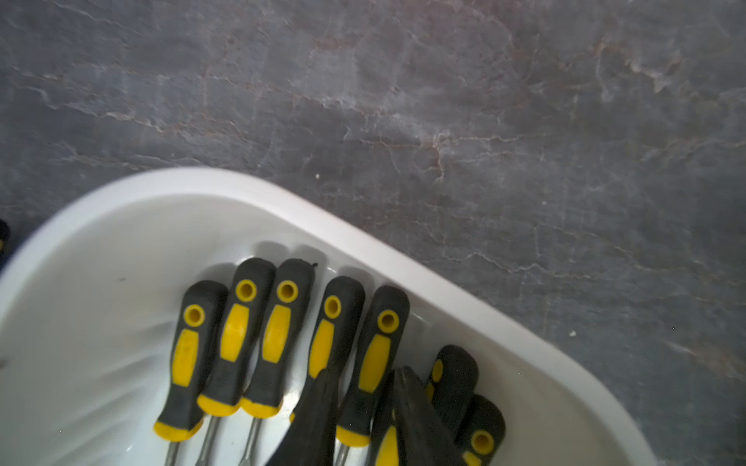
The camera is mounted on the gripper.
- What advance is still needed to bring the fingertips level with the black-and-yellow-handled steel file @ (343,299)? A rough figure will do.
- Roughly 2 cm.
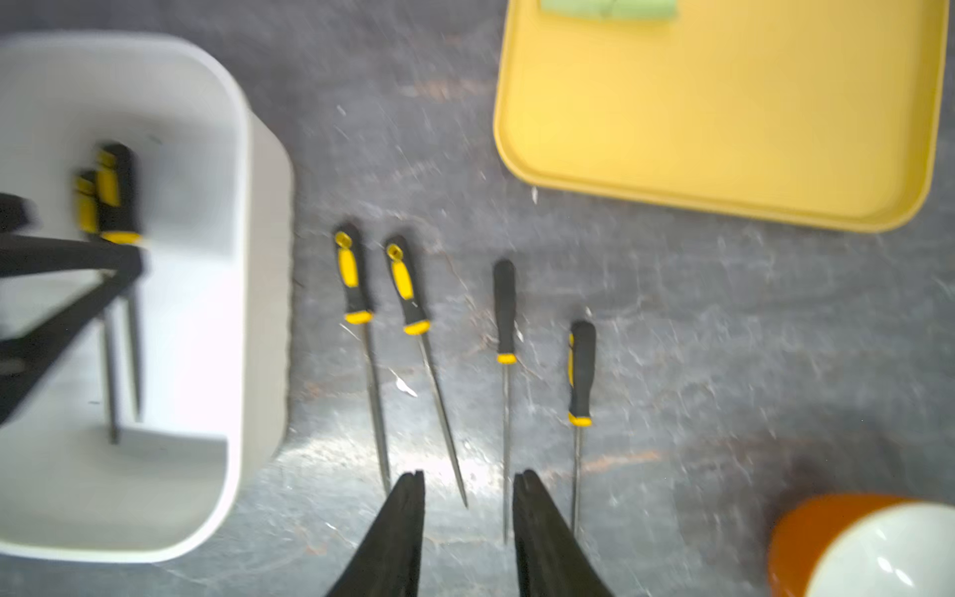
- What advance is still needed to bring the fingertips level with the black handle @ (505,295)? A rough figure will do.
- Roughly 13 cm.
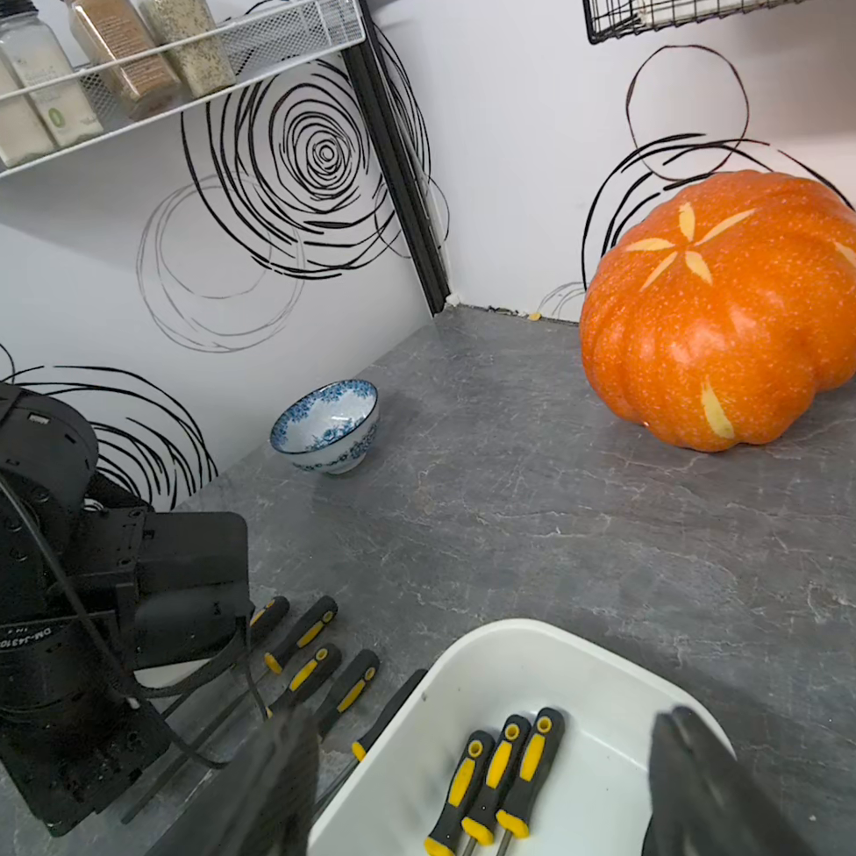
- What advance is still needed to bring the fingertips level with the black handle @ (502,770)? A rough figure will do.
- Roughly 14 cm.
